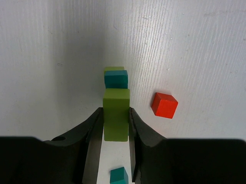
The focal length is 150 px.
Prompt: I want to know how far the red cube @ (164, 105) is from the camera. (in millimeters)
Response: 196 mm

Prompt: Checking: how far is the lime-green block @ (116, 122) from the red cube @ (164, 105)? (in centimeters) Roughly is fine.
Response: 8 cm

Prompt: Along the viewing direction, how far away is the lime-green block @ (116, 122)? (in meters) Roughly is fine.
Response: 0.15 m

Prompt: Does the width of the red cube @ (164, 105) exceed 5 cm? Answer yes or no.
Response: No

